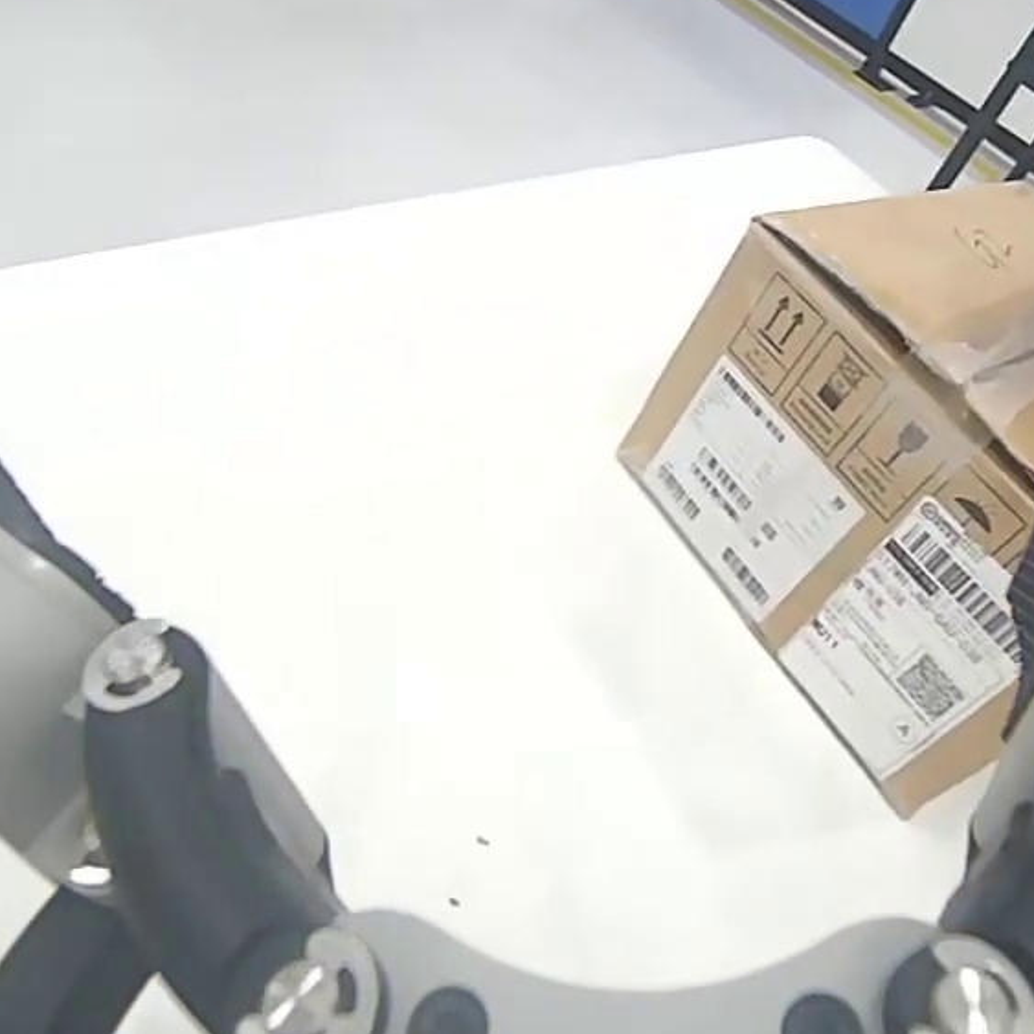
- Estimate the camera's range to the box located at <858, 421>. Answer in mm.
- 377 millimeters
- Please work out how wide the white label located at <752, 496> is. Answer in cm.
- 9.7 centimeters
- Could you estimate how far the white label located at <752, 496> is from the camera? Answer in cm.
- 42.8 centimeters
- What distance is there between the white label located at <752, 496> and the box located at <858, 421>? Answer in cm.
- 7.4 centimeters
